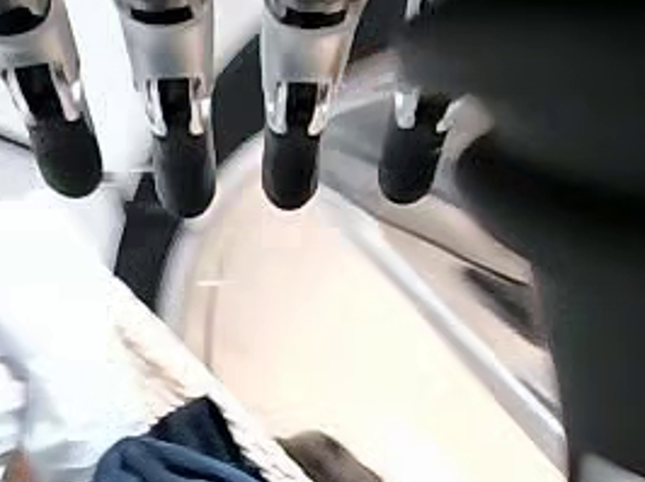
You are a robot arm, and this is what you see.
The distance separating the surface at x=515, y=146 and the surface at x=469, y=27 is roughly 0.9 centimetres.
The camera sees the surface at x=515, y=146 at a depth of 6.2 centimetres.
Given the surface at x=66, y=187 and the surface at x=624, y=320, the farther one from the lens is the surface at x=66, y=187.
